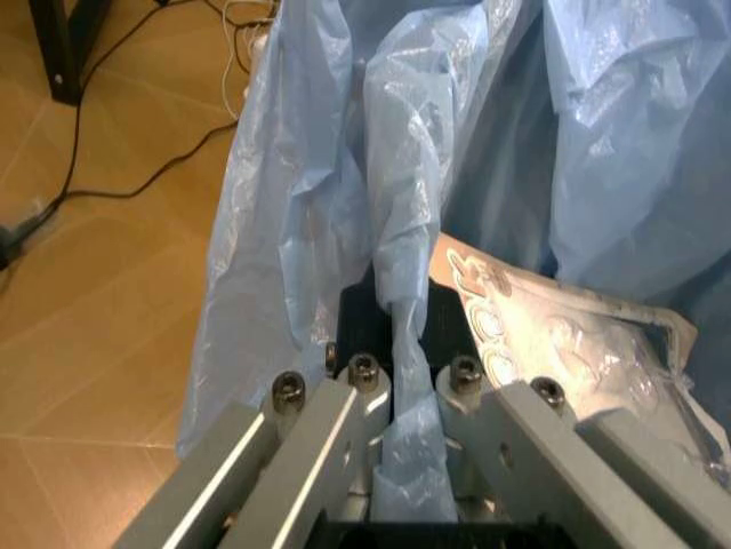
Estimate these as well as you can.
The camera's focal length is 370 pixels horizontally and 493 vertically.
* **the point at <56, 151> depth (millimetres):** 892
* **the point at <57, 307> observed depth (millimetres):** 750
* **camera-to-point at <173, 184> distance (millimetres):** 974
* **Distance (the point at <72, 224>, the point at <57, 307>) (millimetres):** 162
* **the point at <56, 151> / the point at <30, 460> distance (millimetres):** 560
